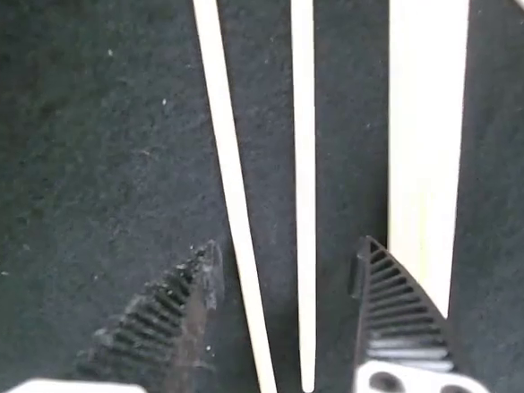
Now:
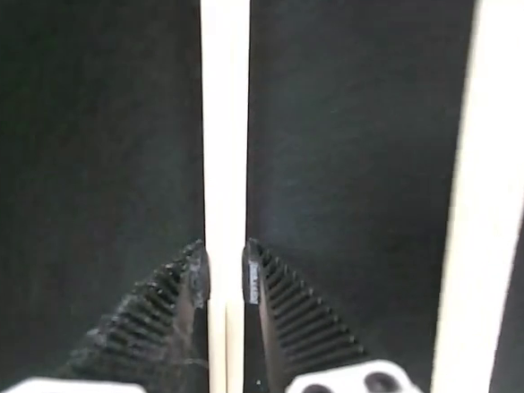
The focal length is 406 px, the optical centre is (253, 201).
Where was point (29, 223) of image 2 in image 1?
out of view
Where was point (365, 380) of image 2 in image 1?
on the gripper
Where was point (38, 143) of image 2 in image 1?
out of view
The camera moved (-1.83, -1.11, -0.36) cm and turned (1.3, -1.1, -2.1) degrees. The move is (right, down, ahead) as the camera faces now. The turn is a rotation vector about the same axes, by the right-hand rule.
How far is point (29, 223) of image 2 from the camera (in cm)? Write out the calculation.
Match in image 1: out of view, so can't triangulate
Depth by eye: about 12.4 cm
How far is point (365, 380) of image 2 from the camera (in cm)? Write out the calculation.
Match in image 1: it moves with the camera, so can't triangulate
Depth by eye: about 7.8 cm
